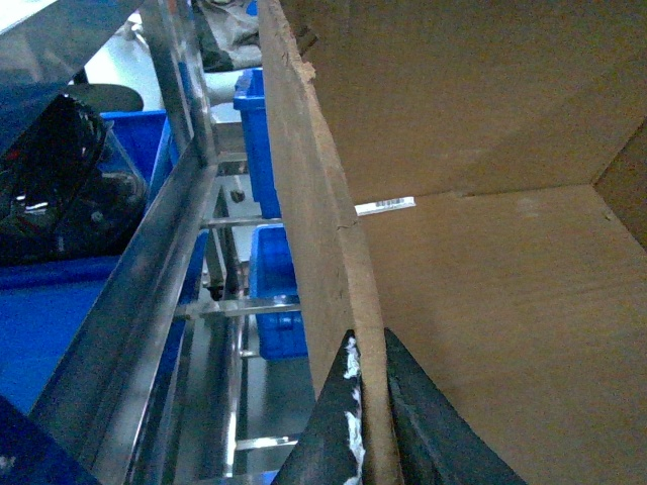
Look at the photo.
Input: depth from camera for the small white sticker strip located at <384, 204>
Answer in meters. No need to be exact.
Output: Somewhere near 0.36 meters.
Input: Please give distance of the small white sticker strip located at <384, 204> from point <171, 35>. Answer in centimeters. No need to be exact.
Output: Estimated: 54 centimeters.
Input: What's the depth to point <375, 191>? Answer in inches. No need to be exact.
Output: Point <375, 191> sits about 14 inches away.
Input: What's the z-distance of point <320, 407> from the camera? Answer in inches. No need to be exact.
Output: I'd estimate 3 inches.
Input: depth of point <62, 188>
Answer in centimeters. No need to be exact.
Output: Roughly 57 centimeters from the viewpoint.
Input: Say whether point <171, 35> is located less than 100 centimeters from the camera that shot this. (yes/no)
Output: yes
